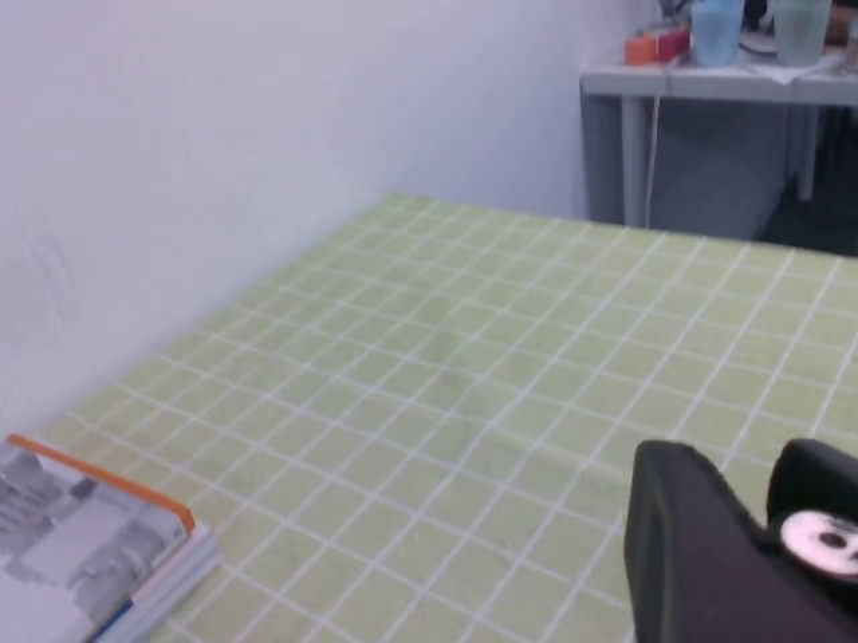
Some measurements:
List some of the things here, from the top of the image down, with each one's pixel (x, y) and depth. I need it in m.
1. orange box: [641, 50]; 1.289 m
2. white paper sheet: [764, 66]; 1.186 m
3. white book: [78, 539]; 0.491 m
4. white book: [158, 596]; 0.490 m

